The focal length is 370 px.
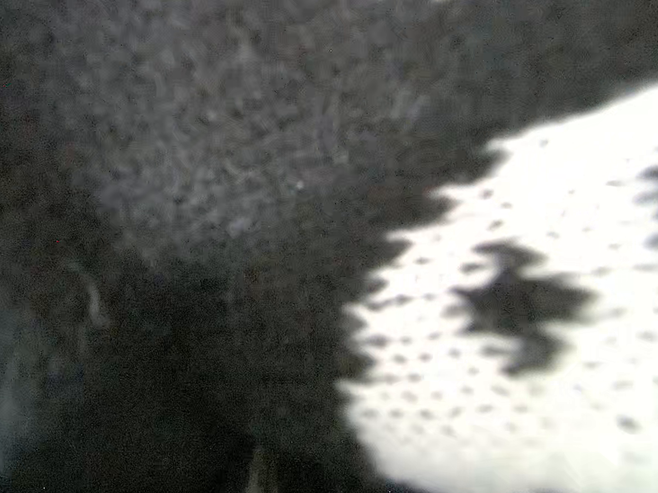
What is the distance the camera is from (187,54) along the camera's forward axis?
0.164ft

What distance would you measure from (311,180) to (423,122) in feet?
0.06

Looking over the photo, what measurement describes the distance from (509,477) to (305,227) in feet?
0.17

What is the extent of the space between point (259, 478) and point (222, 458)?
0.035 ft

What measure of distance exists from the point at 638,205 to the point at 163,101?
2.67 inches

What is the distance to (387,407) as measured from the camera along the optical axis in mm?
73

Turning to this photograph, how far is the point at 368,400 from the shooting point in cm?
7.4

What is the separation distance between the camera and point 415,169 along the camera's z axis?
0.193 feet

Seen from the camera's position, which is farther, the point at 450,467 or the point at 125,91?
the point at 450,467

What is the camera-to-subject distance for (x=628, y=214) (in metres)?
0.06

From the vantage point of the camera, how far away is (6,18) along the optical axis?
0.146 feet

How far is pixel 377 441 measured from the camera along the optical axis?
0.08 m

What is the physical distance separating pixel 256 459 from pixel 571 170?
0.07m

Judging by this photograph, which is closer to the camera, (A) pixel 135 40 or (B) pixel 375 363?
(A) pixel 135 40

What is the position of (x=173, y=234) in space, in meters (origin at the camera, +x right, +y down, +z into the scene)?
(-0.026, -0.002, 0.059)

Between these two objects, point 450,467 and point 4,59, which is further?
point 450,467

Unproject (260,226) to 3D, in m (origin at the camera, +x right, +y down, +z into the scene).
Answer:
(-0.011, -0.003, 0.060)

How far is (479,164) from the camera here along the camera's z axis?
0.195ft

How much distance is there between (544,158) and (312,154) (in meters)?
0.03

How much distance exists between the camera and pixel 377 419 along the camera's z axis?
7.5cm

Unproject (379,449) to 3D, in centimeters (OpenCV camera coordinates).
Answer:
(0.9, 3.6, 7.7)
